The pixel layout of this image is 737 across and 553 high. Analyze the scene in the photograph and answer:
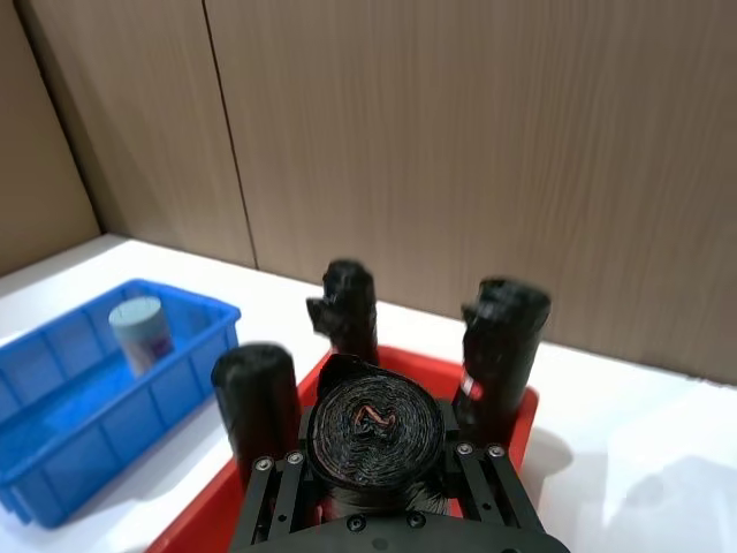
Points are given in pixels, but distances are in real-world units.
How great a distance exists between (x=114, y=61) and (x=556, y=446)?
755mm

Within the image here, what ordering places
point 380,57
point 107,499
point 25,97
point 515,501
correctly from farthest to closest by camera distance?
point 25,97 > point 380,57 > point 107,499 > point 515,501

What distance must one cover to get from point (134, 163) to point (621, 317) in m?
0.737

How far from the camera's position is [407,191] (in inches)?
20.55

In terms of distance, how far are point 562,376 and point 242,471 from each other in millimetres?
337

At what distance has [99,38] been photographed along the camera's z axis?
2.137 ft

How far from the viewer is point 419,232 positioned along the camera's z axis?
53.7 centimetres

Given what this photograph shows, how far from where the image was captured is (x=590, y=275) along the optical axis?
46.3cm

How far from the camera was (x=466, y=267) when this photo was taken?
1.733ft

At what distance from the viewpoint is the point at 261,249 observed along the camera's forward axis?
68.3cm

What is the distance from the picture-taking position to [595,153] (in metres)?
0.410

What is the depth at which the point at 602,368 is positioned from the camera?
47.1 cm

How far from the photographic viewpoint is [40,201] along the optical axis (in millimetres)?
767

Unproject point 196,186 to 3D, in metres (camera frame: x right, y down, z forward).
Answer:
(-0.260, -0.140, 0.693)

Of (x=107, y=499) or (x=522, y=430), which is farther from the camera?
(x=107, y=499)

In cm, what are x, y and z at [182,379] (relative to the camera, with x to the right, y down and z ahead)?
(-17.3, 9.6, 42.5)

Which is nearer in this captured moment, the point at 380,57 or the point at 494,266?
the point at 380,57

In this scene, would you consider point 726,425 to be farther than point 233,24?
No

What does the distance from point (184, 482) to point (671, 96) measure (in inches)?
20.18

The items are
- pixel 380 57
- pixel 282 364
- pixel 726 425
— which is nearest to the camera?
pixel 282 364

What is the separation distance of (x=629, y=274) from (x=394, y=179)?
0.264 meters

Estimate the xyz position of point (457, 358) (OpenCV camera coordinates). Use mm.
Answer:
(99, 89, 491)

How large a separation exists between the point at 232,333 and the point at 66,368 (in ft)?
0.622
